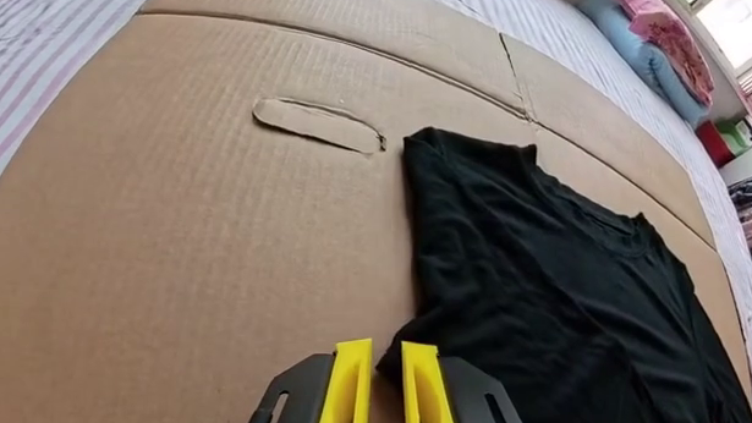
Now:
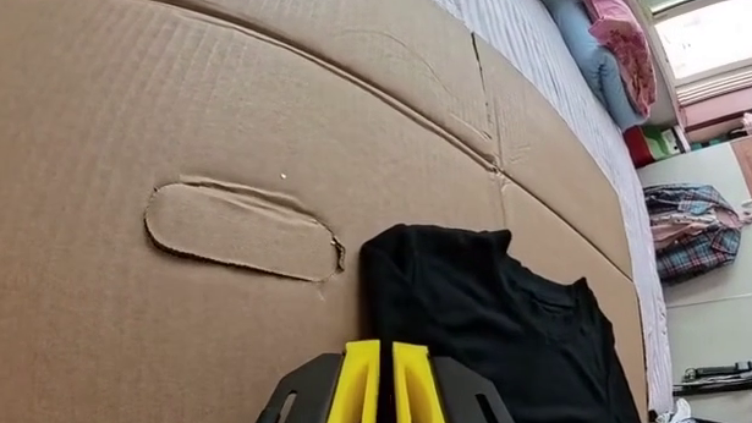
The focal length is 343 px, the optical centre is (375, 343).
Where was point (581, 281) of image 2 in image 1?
[639, 216]
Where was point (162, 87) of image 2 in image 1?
[262, 60]
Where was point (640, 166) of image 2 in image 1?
[721, 165]
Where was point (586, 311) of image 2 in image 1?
[650, 243]
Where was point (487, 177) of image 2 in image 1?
[519, 123]
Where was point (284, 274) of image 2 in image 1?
[340, 145]
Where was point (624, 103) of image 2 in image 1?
[684, 95]
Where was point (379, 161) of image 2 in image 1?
[415, 100]
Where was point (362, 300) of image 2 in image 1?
[401, 169]
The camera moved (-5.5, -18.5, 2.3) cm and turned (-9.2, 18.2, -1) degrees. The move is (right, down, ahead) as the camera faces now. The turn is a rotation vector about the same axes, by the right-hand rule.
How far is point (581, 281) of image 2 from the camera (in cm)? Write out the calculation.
In image 1: (639, 216)
Lens distortion: too large to triangulate
Estimated depth ~ 51.7 cm
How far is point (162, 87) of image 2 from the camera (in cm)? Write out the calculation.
In image 1: (262, 60)
Lens distortion: too large to triangulate
Estimated depth ~ 16.2 cm
